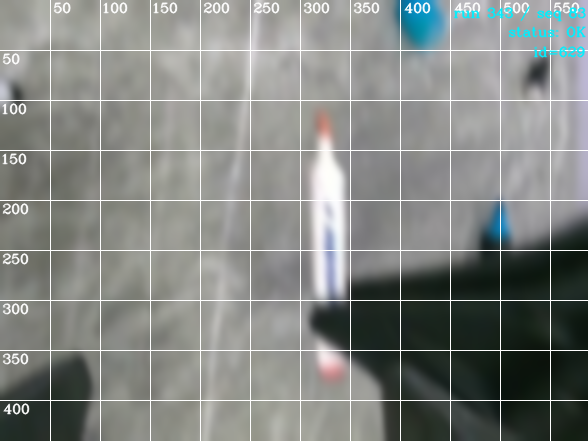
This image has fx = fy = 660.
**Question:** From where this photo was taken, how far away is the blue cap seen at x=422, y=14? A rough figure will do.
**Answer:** approximately 15 inches

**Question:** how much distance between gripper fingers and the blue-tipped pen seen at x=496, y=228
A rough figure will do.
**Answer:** approximately 15 inches

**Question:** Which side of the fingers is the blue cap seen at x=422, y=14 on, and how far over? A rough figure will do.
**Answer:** 4 inches right

